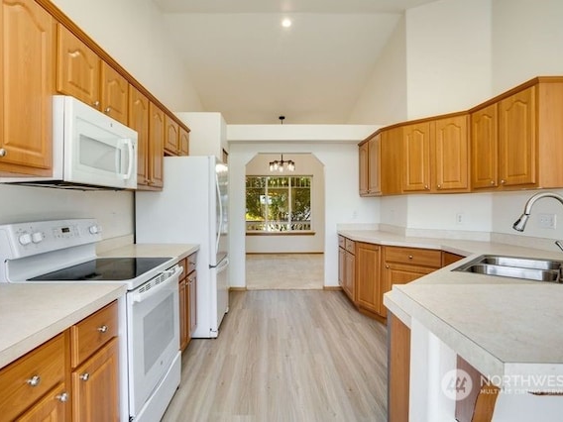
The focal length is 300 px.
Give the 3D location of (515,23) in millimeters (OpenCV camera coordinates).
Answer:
(2152, -1726, 2749)

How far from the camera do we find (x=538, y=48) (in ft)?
8.07

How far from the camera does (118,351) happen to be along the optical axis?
1387 millimetres

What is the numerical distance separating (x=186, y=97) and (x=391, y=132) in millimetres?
2971

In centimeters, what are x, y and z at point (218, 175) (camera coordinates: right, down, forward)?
(-61, -34, 287)

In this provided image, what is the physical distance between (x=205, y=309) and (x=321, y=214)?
5.85 metres

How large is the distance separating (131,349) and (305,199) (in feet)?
23.4

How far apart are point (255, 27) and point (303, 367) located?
3.80 meters

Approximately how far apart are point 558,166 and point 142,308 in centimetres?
287

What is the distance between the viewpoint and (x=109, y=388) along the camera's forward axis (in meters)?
1.30

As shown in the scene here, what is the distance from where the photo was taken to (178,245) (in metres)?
2.67

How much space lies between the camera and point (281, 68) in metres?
4.53

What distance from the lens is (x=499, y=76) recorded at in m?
2.99

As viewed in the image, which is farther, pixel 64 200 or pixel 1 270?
pixel 64 200

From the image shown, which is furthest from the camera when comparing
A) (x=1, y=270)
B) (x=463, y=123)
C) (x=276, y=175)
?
(x=276, y=175)

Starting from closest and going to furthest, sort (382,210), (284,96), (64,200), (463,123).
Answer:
(64,200)
(463,123)
(382,210)
(284,96)

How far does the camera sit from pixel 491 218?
3089 mm

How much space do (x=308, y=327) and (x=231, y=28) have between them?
145 inches

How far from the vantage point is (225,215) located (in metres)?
3.27

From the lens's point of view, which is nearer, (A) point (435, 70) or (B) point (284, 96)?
(A) point (435, 70)

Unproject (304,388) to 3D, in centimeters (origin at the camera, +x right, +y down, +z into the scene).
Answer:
(16, 124, 209)

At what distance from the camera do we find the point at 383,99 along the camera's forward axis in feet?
13.7

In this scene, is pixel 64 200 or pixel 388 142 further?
pixel 388 142
